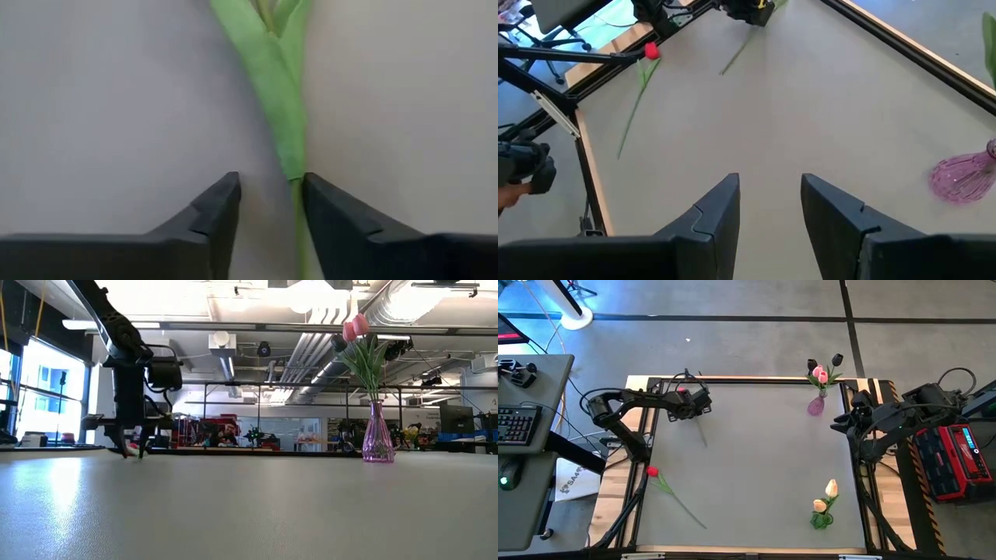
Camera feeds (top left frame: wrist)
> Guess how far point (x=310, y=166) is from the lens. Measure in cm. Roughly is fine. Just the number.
11
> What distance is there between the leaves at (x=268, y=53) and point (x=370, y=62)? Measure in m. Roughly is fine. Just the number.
0.05
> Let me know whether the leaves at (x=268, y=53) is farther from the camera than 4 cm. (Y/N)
Y
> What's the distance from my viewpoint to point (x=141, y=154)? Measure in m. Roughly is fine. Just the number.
0.10
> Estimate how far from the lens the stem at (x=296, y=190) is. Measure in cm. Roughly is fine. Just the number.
10
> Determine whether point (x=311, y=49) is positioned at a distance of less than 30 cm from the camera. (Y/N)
Y
